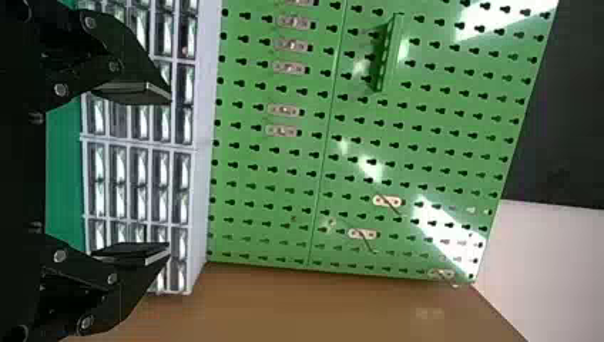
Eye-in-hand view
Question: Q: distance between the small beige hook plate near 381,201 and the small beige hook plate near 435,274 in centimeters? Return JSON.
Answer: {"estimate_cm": 28.2}

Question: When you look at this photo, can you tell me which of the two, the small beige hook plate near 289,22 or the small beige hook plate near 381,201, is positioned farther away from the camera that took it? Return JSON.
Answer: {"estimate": "small beige hook plate near 381,201"}

